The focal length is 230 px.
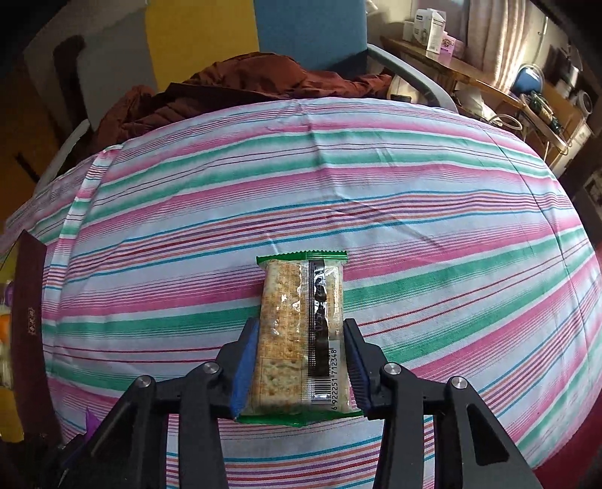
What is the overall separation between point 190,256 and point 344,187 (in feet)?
0.469

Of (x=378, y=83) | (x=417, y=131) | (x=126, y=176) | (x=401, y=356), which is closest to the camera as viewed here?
(x=401, y=356)

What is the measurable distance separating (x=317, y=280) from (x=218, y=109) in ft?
1.230

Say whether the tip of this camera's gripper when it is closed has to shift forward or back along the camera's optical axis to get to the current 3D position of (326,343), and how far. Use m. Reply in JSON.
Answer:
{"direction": "back", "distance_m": 0.024}

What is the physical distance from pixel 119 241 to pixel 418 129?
1.237 ft

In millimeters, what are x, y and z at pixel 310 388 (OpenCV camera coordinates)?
(5, 59, 97)

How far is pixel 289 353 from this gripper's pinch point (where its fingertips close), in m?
0.027

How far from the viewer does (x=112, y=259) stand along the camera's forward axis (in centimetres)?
16.8

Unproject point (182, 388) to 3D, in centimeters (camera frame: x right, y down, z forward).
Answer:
(-4.2, 4.5, 6.7)

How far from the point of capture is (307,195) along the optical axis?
0.630ft

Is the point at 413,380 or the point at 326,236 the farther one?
the point at 326,236

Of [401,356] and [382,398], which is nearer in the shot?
[382,398]

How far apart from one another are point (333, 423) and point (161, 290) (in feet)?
0.508

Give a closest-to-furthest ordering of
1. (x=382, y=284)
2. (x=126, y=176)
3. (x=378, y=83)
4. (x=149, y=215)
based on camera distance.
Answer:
(x=382, y=284) < (x=149, y=215) < (x=126, y=176) < (x=378, y=83)

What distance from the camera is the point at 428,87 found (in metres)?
0.360

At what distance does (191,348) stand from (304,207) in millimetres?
138

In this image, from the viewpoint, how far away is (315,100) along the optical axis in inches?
10.60

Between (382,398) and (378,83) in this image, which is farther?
(378,83)

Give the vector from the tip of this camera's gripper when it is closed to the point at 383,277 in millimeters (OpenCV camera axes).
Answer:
(59, -27, 30)

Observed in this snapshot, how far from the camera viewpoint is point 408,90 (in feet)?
3.117

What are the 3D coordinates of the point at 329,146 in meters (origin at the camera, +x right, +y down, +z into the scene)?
(0.032, -0.124, 0.222)

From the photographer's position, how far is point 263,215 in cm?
18.3

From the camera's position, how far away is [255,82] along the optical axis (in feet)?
1.047

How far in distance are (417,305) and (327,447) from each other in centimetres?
11.4

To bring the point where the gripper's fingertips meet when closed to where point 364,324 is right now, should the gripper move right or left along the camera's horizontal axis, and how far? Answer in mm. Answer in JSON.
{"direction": "right", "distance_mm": 41}

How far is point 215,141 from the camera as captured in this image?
0.766ft

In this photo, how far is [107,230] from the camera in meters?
0.184
